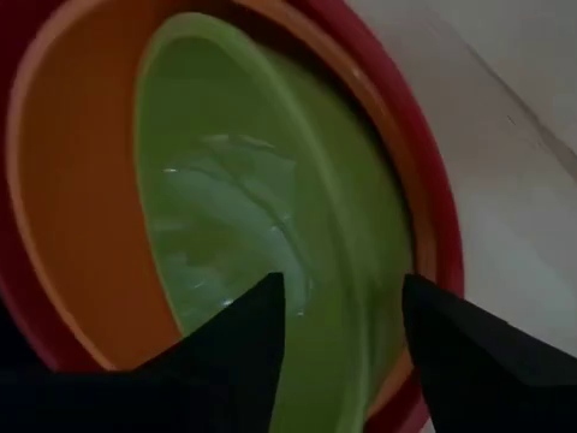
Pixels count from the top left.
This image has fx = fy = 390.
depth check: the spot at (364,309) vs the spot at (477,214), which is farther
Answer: spot at (477,214)
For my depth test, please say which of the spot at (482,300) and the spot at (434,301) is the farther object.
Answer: spot at (482,300)
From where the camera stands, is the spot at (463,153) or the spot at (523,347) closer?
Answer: spot at (523,347)
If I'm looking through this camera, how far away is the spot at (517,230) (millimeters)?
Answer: 209
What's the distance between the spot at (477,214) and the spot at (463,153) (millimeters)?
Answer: 36
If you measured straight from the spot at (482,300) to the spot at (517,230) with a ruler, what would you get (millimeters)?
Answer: 49
